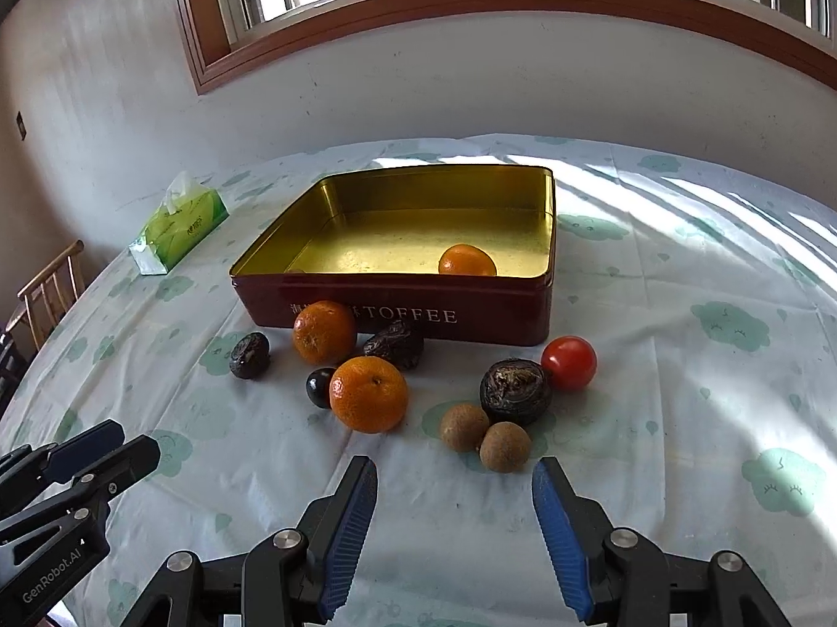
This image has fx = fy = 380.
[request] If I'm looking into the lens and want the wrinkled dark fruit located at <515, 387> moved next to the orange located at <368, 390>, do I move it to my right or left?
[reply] right
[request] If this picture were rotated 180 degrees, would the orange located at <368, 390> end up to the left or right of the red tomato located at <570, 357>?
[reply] right
